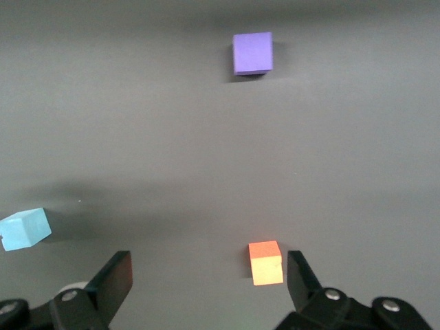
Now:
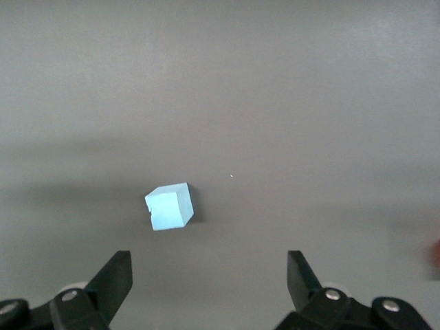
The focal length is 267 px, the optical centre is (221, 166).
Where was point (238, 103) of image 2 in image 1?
[76, 142]
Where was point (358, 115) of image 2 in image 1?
[171, 151]
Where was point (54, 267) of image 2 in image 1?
out of view
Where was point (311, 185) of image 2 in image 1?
[144, 206]
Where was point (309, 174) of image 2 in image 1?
[141, 197]
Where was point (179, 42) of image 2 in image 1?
[21, 94]
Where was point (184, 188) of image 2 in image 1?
[37, 212]
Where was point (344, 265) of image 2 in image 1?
[179, 269]
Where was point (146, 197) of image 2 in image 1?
out of view
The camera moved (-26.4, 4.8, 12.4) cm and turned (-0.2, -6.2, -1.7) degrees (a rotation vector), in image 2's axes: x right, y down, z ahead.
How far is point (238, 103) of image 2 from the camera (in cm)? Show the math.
Match in image 1: (76, 142)
Lens distortion: small
Without the rotation = (76, 142) rotated by (0.2, 6.2, 1.7) degrees = (112, 139)
Parallax in x = 112 - 238 = -126 px
Pixels from centre = 112 - 221 = -109 px
Depth = (focal length * move right - pixels from centre * move ahead) / parallax = (267 * (-26.4) - (-109) * 12.4) / (-126) = (-7048.8 - (-1351.6)) / (-126) = -5697.2 / (-126) = 45.2 cm
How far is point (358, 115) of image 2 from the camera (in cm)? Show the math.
Match in image 1: (171, 151)
Lens distortion: small
Without the rotation = (171, 151) rotated by (0.2, 6.2, 1.7) degrees = (201, 149)
Parallax in x = 201 - 358 = -157 px
Pixels from centre = 201 - 221 = -20 px
Depth = (focal length * move right - pixels from centre * move ahead) / parallax = (267 * (-26.4) - (-20) * 12.4) / (-157) = (-7048.8 - (-248)) / (-157) = -6800.8 / (-157) = 43.3 cm
